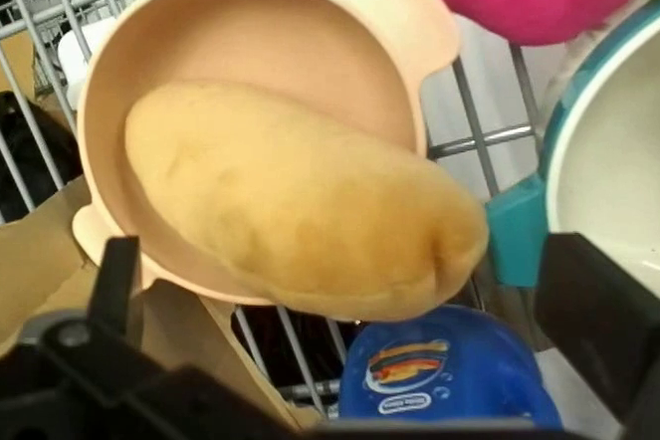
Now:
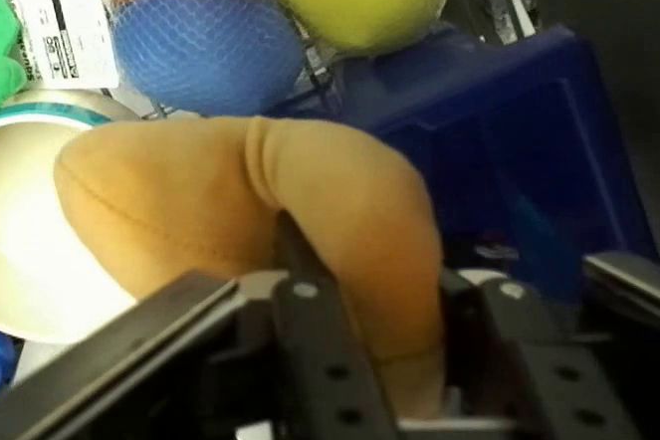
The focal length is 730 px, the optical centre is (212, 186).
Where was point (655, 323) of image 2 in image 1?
on the gripper
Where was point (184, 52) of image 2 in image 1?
out of view
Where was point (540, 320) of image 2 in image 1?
on the gripper
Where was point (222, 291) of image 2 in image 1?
moved
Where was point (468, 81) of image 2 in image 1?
out of view
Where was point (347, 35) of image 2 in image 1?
out of view
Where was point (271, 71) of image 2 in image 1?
out of view
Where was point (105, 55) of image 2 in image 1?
out of view
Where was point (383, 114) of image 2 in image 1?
out of view
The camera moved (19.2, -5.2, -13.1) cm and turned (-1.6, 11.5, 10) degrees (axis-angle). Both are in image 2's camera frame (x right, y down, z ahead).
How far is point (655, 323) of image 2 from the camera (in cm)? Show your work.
Match in image 1: it moves with the camera, so can't triangulate
Depth by eye ≈ 11.4 cm
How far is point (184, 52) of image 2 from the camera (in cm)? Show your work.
Match in image 1: out of view, so can't triangulate
Depth by eye ≈ 31.2 cm
